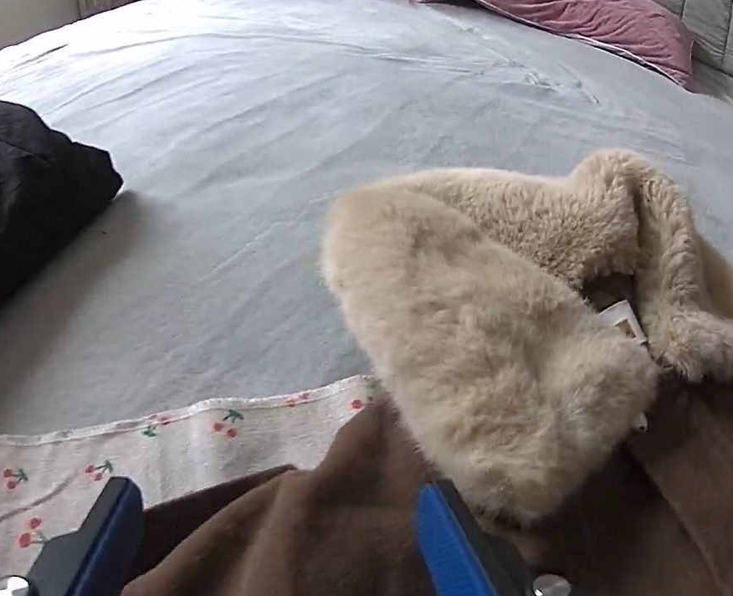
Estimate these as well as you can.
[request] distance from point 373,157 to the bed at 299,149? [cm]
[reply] 5.8 cm
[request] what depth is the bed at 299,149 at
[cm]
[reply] 39.0 cm
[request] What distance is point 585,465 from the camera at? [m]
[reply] 0.159 m
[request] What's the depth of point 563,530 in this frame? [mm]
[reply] 153 mm
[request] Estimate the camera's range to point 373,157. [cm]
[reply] 38.9 cm
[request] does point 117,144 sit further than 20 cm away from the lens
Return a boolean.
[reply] true
